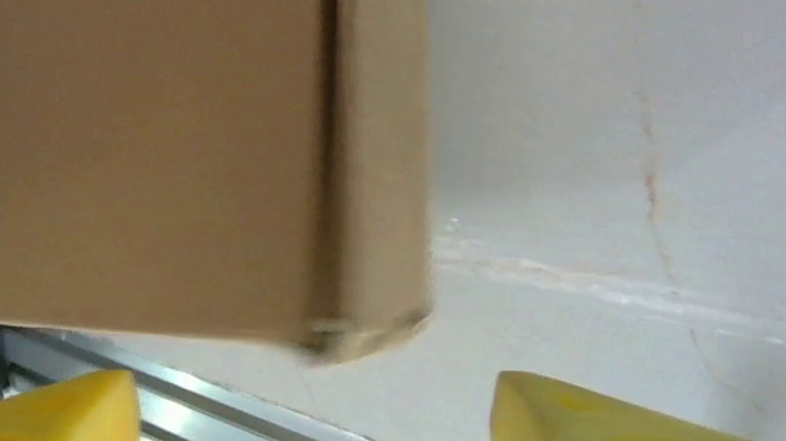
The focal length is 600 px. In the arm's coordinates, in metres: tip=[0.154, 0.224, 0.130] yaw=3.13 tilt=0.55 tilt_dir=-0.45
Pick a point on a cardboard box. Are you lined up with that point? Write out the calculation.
Cardboard box: pixel (190, 137)
Going straight down, the gripper lands at: (493, 215)
Gap right in the image: about -0.053 m
Gap up in the image: about 0.032 m
Image right, in the arm's axes = (cos(yaw), sin(yaw)) = (cos(3.13), sin(3.13)) = (-1.000, 0.012)
Image up, in the arm's axes = (-sin(yaw), cos(yaw)) = (-0.012, -1.000)
Move = gap right * image right + gap up * image up = -0.053 * (-1.000, 0.012) + 0.032 * (-0.012, -1.000) = (0.053, -0.033) m
Target = tip + move = (0.154, 0.224) + (0.053, -0.033) = (0.207, 0.191) m
Distance to move = sqrt(0.053^2 + (-0.033)^2) = 0.062 m
Lined up (within 0.02 m)? 0.062 >= 0.02, so no
